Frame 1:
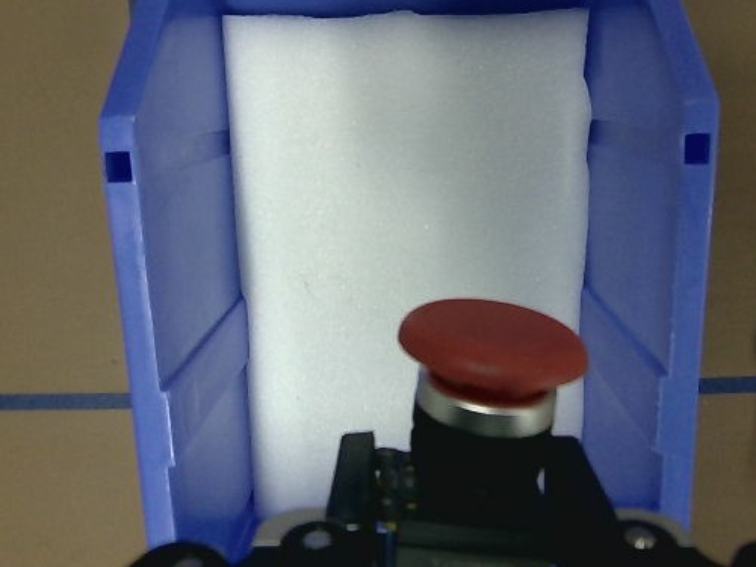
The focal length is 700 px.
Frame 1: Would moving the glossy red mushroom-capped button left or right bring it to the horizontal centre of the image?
Left.
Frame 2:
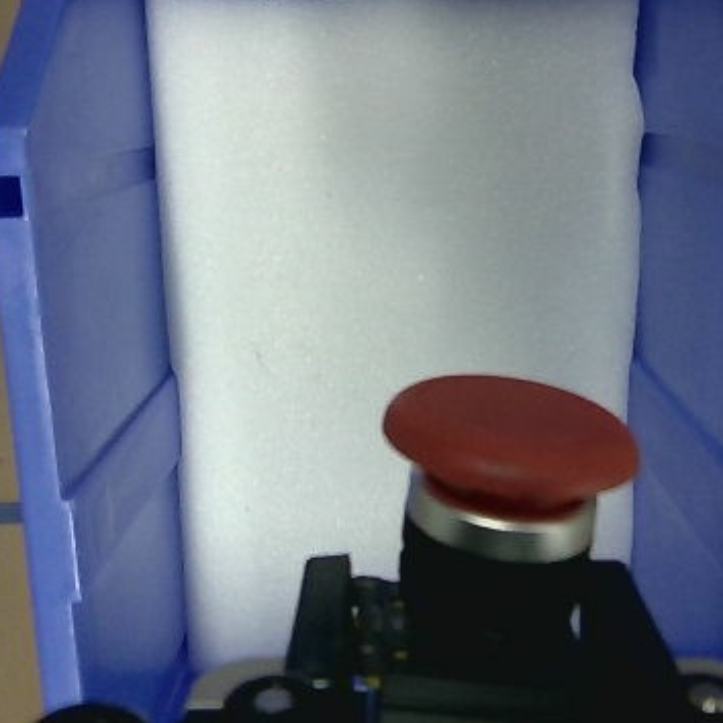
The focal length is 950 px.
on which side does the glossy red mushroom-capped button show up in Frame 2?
Right.
